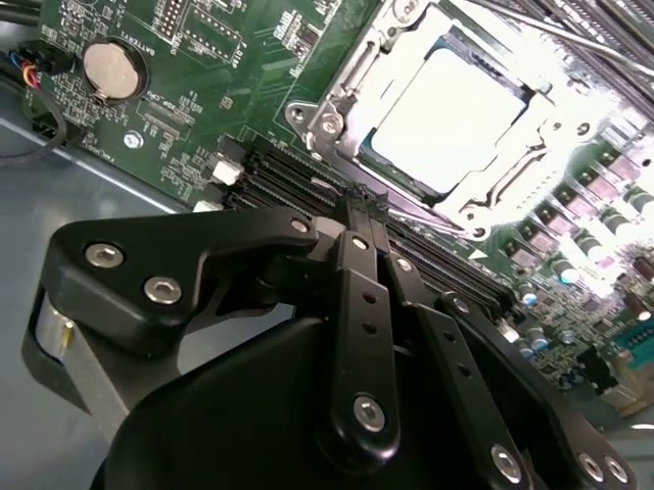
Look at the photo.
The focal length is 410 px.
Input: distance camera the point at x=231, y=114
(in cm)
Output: Around 15.9 centimeters.
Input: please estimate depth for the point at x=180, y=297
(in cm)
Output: Around 7.2 centimeters.
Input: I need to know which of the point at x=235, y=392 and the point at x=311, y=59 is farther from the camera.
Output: The point at x=311, y=59.
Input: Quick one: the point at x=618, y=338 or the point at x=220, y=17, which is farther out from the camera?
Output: The point at x=618, y=338.
